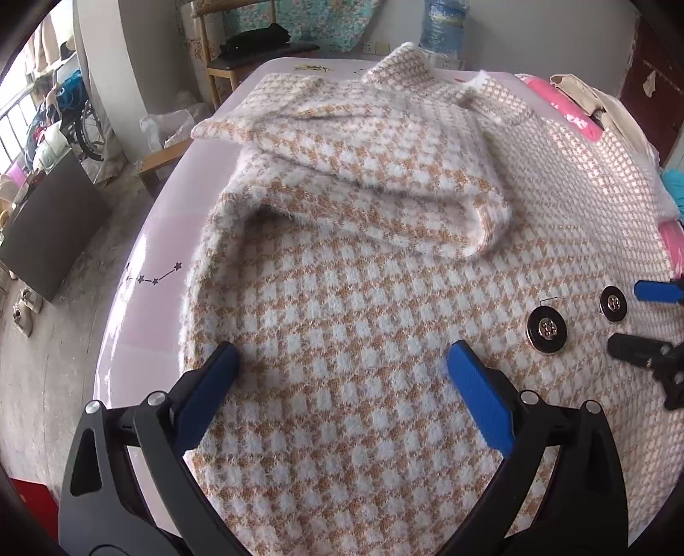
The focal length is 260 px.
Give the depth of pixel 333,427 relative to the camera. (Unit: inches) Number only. 3.7
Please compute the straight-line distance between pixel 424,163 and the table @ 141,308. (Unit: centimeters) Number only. 18.2
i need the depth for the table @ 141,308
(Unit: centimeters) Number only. 12.4
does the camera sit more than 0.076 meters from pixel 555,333 Yes.
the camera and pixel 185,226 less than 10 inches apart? Yes.
